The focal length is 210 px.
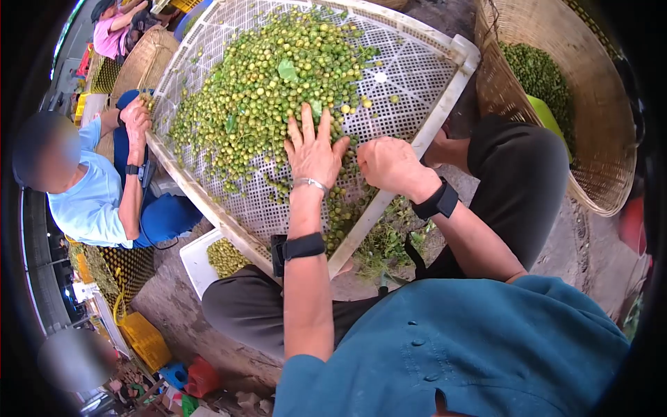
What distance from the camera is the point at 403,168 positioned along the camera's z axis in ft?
0.815

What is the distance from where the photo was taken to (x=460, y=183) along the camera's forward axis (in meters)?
0.600

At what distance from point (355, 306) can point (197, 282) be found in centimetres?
74.0

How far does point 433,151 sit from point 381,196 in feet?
1.008

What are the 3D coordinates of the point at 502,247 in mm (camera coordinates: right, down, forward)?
(219, 53, 211)

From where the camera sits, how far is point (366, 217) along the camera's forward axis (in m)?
0.346

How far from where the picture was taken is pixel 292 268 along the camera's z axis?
0.287 m

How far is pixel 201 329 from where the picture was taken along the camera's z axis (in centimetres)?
101.4

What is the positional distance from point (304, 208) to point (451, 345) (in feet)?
0.824

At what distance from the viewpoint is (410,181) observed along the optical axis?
9.59 inches

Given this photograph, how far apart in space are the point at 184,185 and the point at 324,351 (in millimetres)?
482

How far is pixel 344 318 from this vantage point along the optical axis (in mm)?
351

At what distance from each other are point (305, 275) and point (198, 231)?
90.4 centimetres

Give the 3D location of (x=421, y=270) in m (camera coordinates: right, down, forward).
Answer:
(0.160, 0.116, 0.355)

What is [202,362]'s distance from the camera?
110.1 centimetres

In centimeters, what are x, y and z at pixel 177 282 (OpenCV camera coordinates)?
(-100.8, 48.6, 104.4)

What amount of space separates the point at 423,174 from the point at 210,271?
95.3cm

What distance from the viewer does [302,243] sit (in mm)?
292
